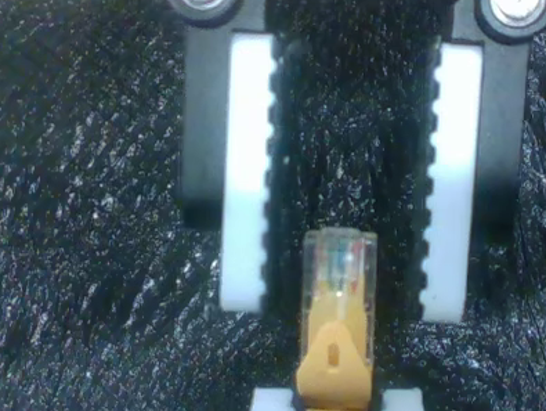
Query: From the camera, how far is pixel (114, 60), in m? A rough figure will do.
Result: 0.44 m
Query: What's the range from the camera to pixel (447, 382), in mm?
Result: 381 mm
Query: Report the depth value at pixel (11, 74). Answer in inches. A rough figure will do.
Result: 18 in
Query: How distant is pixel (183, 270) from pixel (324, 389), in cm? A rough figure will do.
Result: 29 cm
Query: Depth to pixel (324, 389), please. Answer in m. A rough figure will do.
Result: 0.13 m
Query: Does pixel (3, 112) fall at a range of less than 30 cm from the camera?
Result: nope
